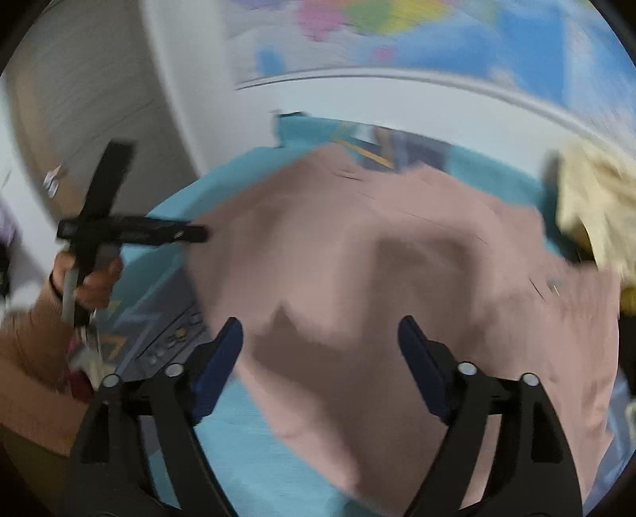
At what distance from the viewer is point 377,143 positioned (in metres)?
0.357

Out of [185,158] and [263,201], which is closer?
[263,201]

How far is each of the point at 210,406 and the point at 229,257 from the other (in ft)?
0.581

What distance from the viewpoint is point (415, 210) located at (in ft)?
0.767

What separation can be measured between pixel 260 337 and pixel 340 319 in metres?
0.061

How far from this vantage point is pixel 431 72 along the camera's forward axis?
22.5cm

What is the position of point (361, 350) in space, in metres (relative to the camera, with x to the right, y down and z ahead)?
(0.030, 0.065, 0.159)

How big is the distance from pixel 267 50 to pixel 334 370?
0.598 m

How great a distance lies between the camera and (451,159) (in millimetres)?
285

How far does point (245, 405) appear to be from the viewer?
6.33 inches

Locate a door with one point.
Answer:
(92, 92)

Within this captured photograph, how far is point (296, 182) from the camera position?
0.289 m

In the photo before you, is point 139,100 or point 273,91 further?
point 139,100

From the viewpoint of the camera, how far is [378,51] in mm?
254

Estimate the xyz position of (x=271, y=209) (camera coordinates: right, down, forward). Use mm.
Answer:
(-51, -52, 261)

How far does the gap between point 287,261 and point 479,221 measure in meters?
0.196

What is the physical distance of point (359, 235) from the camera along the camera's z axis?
0.724 ft

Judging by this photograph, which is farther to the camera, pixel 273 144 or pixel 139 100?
pixel 139 100
